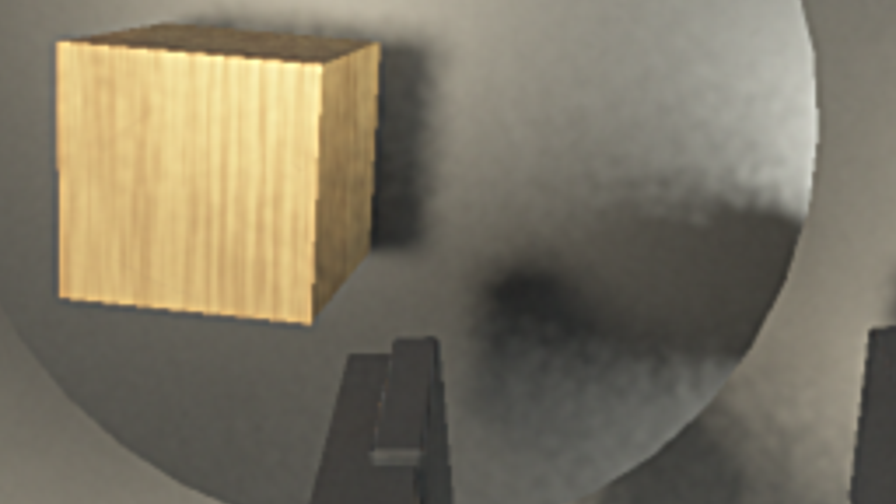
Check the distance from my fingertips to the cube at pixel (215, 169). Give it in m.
0.057
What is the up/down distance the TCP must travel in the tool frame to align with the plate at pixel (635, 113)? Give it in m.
up 0.023
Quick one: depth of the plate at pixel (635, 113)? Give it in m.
0.150
